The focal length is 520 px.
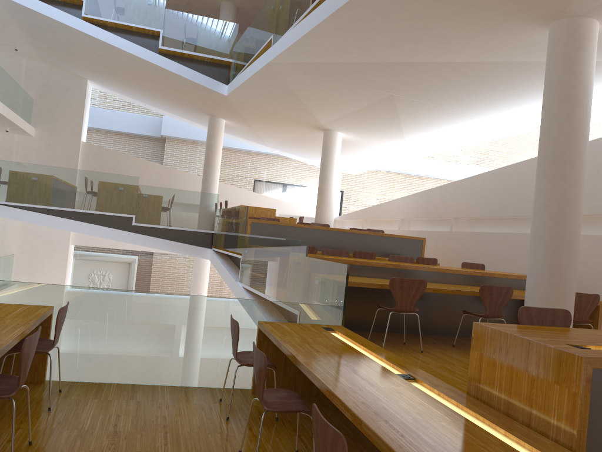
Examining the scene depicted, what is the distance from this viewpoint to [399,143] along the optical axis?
38.0 feet

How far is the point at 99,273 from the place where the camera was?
14.6 meters

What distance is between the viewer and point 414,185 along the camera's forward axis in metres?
11.7

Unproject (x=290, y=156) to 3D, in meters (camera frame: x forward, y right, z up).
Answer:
(16.04, -0.33, 2.14)

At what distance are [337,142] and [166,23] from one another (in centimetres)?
432

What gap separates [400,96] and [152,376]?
19.3ft

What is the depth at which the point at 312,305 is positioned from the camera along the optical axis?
4.59 meters

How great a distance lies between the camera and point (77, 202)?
10.1 metres

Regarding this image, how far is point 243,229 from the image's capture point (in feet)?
27.6

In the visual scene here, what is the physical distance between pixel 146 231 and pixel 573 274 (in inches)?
321

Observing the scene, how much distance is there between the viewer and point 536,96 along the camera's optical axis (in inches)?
287

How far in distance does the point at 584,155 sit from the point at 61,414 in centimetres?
483

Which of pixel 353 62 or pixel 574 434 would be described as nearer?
pixel 574 434

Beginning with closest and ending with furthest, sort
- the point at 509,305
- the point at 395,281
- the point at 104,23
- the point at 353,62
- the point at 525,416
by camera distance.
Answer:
the point at 525,416 → the point at 395,281 → the point at 509,305 → the point at 353,62 → the point at 104,23

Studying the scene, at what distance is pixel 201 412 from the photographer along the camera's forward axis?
380cm

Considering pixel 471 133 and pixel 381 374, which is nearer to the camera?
pixel 381 374

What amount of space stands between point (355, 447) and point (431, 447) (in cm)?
162

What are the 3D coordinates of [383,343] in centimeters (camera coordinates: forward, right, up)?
(485, 77, -109)

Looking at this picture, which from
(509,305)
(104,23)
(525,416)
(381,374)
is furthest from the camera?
(104,23)

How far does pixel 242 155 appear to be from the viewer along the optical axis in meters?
15.6

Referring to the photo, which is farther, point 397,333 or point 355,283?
point 397,333

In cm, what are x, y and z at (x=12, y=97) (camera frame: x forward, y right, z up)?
(1193, -660, 292)

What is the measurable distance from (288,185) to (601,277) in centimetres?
1059
